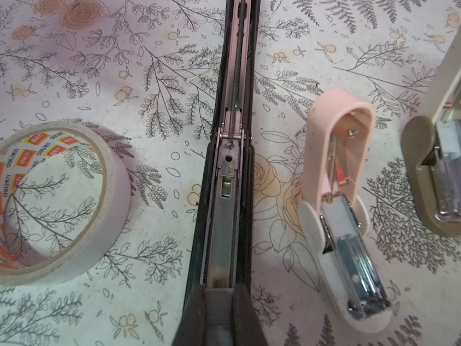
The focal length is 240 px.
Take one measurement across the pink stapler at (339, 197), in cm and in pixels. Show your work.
Actual size ≈ 10.7 cm
Endpoints: (330, 90), (350, 325)
Size in the image = sqrt((350 - 330)^2 + (325 - 90)^2) = 236 px
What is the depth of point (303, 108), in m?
0.176
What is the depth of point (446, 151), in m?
0.136
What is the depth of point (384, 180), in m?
0.153
